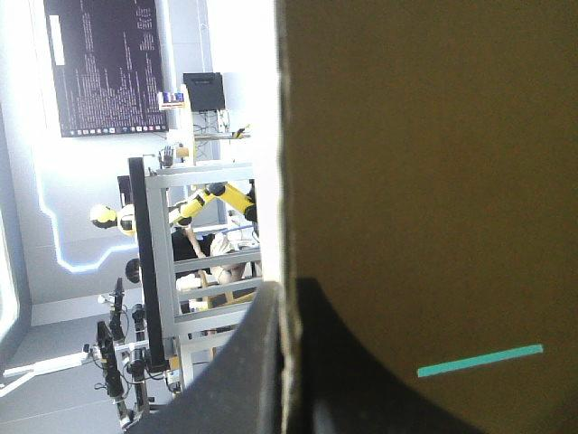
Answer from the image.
The surface at (x=37, y=51) lies at roughly 3.62 m from the camera.
The surface at (x=192, y=60) and the surface at (x=45, y=319) sit about 2.56 m from each other.
Judging by eye, the surface at (x=45, y=319) is 3.86 m from the camera.
Seen from the camera, the surface at (x=13, y=140) lies at a depth of 3.68 m.
Relative to the camera, the surface at (x=67, y=220) sits at a depth of 3.86 m.
As the crow flies, the surface at (x=37, y=51) to the surface at (x=13, y=140) is 0.74 m.
Judging by eye, the surface at (x=64, y=98) is 3.72 m from the camera.
